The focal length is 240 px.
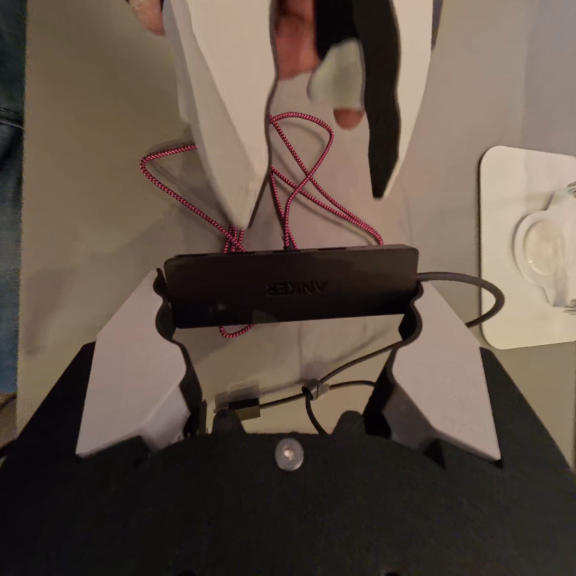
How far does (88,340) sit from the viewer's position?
17.8 cm

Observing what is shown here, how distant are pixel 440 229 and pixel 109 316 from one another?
0.316 m

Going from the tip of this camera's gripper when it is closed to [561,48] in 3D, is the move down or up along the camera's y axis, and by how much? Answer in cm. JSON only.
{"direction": "up", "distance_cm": 27.8}

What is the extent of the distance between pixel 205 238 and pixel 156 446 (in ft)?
0.536

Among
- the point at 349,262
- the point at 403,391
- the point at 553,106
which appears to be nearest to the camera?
the point at 403,391

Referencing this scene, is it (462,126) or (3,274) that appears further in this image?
(462,126)

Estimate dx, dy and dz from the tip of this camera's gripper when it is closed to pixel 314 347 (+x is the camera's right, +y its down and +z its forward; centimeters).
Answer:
(2.4, 6.9, 7.0)

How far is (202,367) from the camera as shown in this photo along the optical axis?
7.81 inches

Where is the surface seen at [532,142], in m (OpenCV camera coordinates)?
(0.288, -0.172, 0.285)

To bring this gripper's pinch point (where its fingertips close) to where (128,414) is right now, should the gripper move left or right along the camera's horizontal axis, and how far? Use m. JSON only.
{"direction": "left", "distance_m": 0.040}

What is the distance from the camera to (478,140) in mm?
266

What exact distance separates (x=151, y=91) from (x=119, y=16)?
0.056 meters

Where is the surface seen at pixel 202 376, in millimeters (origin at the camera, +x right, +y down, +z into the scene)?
(-70, 73, 198)

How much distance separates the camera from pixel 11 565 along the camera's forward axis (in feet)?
0.129

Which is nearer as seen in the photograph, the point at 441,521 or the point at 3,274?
the point at 441,521

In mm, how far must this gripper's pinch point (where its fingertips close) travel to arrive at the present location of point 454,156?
243

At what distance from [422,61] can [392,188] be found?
0.503 feet

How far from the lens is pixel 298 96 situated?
0.712 ft

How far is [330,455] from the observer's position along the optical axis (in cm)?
4.9

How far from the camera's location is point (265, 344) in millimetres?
211

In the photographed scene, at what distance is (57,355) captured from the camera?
174 mm

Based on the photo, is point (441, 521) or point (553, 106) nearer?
point (441, 521)

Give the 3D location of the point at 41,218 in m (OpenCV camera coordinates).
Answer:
(-0.174, -0.049, 0.171)

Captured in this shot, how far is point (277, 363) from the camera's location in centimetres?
21.4

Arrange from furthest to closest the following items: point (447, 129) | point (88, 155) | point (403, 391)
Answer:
point (447, 129)
point (88, 155)
point (403, 391)

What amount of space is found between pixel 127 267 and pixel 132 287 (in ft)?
0.050

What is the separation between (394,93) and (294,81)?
166mm
